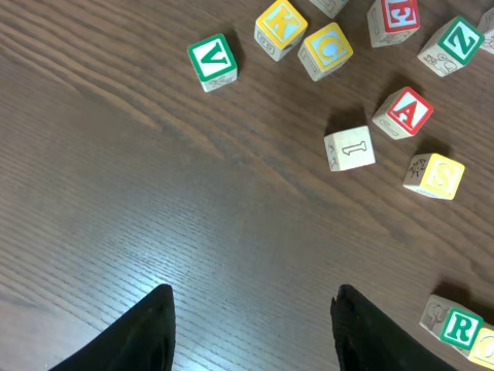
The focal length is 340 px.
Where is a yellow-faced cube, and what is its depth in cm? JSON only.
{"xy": [432, 178], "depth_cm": 26.5}
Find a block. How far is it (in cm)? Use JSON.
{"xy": [451, 47], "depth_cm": 26.2}
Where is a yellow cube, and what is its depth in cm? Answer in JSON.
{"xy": [490, 350], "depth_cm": 27.0}
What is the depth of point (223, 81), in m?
0.274
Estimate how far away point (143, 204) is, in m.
0.286
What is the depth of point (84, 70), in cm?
28.1
